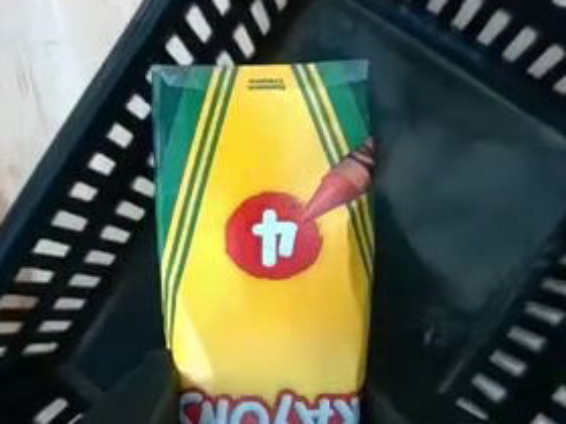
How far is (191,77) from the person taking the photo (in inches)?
4.47

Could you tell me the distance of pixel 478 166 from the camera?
17.2 cm

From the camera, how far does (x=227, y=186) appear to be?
0.331 feet

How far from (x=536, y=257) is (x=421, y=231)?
2.8 centimetres

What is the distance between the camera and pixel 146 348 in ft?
0.558

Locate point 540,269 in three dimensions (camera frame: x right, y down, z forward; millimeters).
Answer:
(62, 14, 167)

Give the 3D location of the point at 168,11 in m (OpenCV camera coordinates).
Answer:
(-0.022, -0.038, 0.128)

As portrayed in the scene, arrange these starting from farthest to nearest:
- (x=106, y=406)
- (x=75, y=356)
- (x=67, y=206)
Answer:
(x=75, y=356), (x=67, y=206), (x=106, y=406)

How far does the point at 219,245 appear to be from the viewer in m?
0.096

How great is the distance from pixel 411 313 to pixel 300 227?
8.1 centimetres

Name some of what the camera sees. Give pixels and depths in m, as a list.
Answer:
- yellow crayon packet (267, 255): 0.095 m

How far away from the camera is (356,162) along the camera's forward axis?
106 millimetres

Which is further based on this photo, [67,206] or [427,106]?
[427,106]

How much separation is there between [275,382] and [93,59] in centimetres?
12.2

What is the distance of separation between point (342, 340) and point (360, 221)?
0.063ft

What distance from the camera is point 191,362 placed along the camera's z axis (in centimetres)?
8.8

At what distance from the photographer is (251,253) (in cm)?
9.5

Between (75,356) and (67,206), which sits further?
(75,356)
